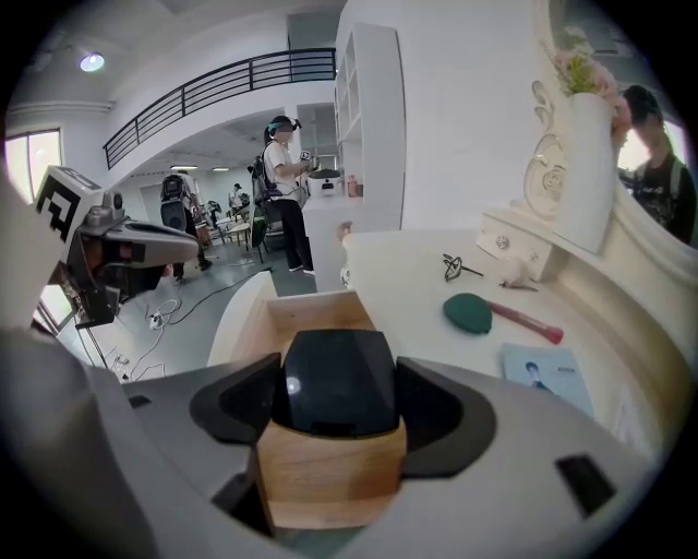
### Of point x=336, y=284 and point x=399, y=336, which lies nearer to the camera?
point x=399, y=336

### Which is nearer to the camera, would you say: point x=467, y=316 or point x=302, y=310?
point x=467, y=316

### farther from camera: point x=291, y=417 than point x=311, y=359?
no

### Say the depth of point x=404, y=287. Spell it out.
two hundred ten millimetres

